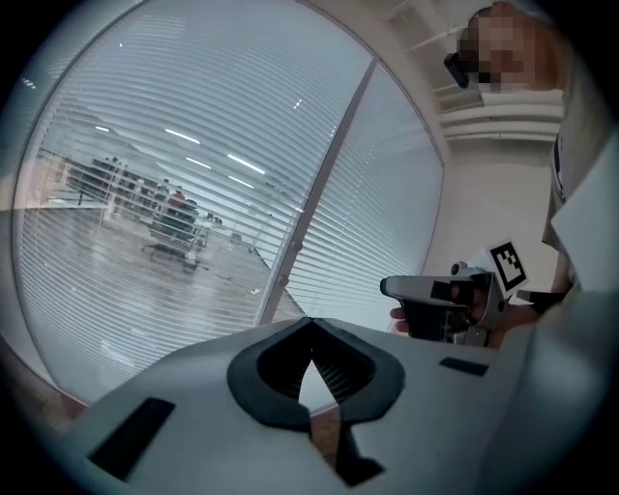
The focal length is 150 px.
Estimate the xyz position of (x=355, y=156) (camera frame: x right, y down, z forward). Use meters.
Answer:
(0.178, -0.361, 0.504)

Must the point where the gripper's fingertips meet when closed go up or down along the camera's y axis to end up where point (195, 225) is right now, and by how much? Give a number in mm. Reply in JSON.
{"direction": "up", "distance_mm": 108}

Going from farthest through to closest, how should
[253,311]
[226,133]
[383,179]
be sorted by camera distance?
[383,179], [253,311], [226,133]

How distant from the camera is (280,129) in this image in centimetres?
35.1

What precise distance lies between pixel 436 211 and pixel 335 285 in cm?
120.1

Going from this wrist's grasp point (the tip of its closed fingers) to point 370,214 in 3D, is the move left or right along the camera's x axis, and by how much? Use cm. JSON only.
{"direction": "right", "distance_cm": 26.1}

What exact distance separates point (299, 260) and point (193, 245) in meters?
0.307

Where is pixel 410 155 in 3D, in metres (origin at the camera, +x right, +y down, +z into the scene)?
(0.621, -0.575, 0.707)

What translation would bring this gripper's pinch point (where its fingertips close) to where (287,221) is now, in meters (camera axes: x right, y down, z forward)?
(-0.074, -0.130, 0.313)

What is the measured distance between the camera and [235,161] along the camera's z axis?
321mm

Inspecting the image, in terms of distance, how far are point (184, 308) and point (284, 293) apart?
30.7 cm

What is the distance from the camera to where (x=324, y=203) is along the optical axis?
0.481 meters

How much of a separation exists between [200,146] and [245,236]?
264 mm

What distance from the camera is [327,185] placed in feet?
1.549

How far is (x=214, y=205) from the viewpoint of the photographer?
12.59 inches

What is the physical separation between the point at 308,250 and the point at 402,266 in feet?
2.408

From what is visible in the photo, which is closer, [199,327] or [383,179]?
[199,327]

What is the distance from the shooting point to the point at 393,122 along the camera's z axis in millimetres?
585

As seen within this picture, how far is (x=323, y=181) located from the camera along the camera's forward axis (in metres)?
0.454

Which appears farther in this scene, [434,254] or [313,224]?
[434,254]

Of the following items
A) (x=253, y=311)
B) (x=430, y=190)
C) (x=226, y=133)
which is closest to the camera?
(x=226, y=133)

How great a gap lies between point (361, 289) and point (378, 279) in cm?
14.2

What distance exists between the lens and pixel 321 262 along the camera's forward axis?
52.2 cm

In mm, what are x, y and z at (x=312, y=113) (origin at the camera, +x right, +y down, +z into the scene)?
(9, -447, 383)

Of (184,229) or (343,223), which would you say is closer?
(184,229)

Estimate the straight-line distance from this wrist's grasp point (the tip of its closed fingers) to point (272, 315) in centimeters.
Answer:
40.8

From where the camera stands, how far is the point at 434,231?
3.430 ft
